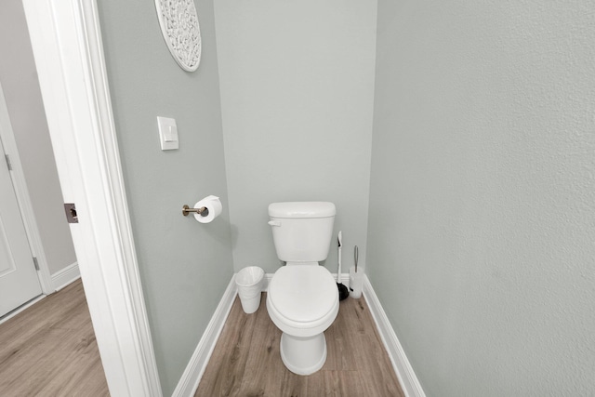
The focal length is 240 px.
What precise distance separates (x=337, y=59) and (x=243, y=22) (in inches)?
23.8

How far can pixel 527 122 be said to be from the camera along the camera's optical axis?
500mm

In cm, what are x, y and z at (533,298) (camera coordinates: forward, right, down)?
(50, 49, 21)

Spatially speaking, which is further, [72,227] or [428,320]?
[428,320]

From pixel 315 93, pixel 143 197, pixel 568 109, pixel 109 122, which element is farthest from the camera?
pixel 315 93

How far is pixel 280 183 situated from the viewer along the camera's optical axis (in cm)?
163

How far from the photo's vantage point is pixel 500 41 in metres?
0.56

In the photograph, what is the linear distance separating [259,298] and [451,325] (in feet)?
3.95

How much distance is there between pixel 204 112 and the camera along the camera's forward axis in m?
1.27

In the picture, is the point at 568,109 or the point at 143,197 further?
the point at 143,197

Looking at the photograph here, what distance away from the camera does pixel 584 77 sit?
401mm

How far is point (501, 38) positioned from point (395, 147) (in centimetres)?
64

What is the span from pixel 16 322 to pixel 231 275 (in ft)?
4.56

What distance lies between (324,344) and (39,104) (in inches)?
102

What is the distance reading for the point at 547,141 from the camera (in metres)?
0.46

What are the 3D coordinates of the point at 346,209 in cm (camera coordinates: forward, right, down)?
(166, 34, 8)

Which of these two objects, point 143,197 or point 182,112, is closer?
point 143,197

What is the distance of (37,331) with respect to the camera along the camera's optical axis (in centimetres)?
147

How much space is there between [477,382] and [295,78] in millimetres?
1585

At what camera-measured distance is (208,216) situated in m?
1.05

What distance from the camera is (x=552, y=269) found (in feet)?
1.50

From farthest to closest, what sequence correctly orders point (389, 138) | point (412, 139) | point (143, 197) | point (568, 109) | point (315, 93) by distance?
1. point (315, 93)
2. point (389, 138)
3. point (412, 139)
4. point (143, 197)
5. point (568, 109)

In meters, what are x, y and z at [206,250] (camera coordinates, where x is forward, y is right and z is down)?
(1.28, -0.49, 0.28)
